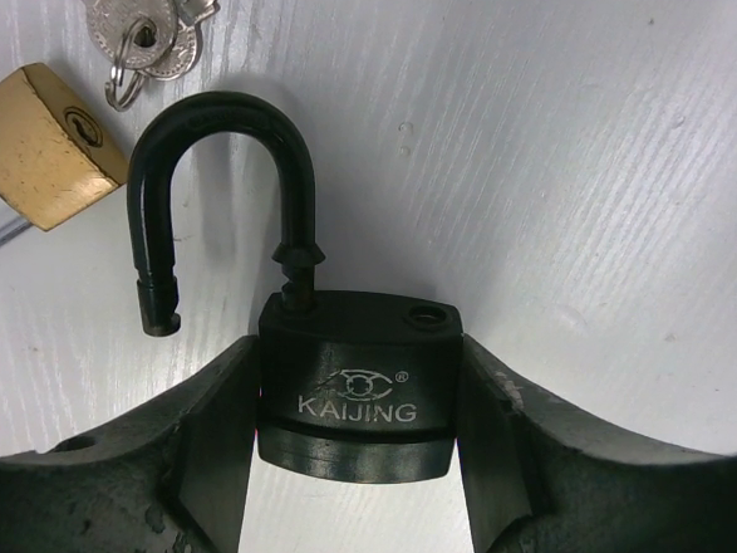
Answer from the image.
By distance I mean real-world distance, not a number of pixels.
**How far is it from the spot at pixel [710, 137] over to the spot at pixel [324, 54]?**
The distance is about 96 mm.

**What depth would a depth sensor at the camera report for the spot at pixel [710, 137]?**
121 mm.

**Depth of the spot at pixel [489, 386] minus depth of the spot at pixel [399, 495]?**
Approximately -86 mm.

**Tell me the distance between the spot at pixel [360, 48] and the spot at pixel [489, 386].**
~79 mm

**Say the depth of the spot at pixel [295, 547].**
Roughly 203 mm from the viewpoint.

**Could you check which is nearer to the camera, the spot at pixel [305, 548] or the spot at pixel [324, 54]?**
The spot at pixel [324, 54], I think.

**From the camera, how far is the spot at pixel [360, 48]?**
110 mm.

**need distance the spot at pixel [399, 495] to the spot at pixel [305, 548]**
~52 mm

